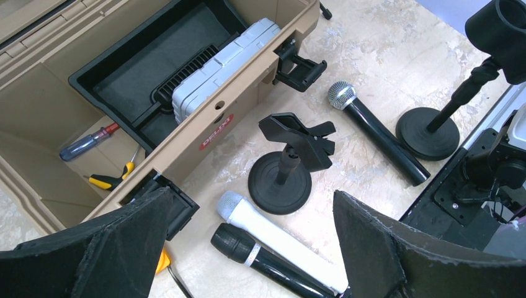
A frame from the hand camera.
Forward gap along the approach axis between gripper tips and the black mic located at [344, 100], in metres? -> Looking down the gripper's axis, the fingertips are behind the black mic located at [344, 100] by 0.307 metres.
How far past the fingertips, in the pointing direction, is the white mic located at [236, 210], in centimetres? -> Looking down the gripper's axis, the fingertips are behind the white mic located at [236, 210] by 12.2 centimetres.
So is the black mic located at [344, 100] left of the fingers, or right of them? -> Relative to the gripper, the black mic located at [344, 100] is on the right.
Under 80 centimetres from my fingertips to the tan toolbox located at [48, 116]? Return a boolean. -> True
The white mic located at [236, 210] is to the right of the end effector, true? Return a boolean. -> False
